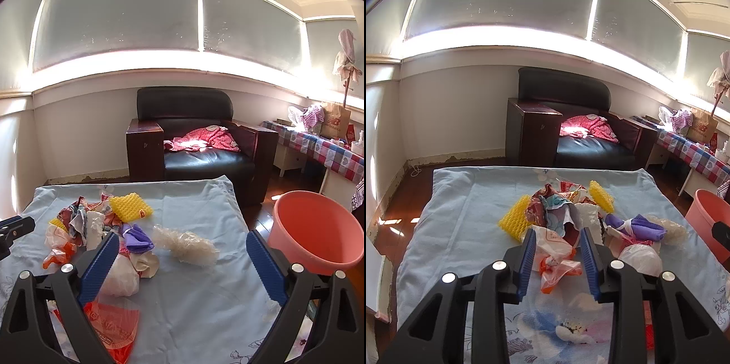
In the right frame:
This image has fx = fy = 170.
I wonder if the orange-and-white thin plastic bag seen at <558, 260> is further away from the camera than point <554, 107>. nope
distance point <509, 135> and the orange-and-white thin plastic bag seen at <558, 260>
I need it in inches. Roughly 42.7 inches.
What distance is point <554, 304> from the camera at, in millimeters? Around 154 millimeters.
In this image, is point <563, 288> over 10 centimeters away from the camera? yep
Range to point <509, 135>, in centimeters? Somewhere near 113.6 centimeters.
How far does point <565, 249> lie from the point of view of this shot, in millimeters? Looks like 179 millimeters.
